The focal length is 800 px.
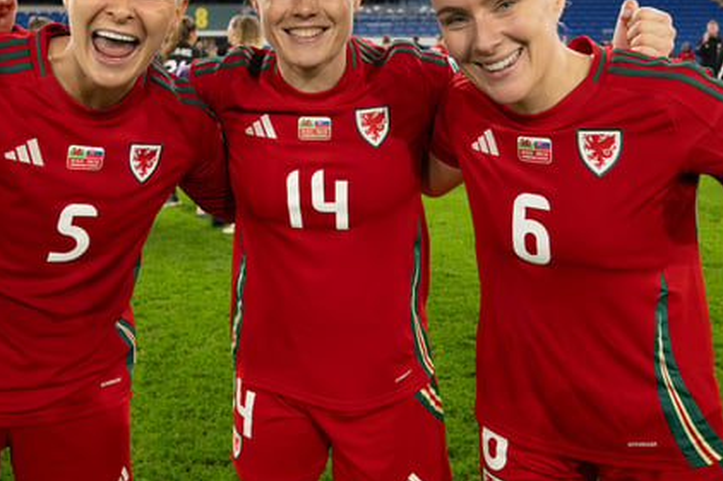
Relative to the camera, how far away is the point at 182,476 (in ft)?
11.1

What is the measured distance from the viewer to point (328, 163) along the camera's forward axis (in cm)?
212

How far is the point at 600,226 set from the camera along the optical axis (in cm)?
187

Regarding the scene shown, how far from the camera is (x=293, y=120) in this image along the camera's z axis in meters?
2.16

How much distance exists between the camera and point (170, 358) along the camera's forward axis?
4.58m

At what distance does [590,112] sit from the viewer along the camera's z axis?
1.87 meters

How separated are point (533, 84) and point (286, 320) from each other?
2.94ft

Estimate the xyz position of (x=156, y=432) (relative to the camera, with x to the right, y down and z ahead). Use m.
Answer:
(-0.97, 0.91, 3.74)

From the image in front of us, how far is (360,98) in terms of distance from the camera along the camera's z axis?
7.11 ft

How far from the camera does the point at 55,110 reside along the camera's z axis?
1.98 metres

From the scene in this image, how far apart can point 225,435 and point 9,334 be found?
1.88 meters

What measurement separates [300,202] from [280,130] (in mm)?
215

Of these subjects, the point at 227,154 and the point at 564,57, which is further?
the point at 227,154

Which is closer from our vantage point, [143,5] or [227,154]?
[143,5]

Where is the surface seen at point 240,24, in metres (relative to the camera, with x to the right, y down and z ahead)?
(-0.96, -1.71, 6.29)

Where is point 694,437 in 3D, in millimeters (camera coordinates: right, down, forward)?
(781, 462, 1894)

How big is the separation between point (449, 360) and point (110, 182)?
293cm

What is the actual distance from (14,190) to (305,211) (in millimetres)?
735

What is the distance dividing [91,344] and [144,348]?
2.70 m

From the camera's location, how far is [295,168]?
212cm
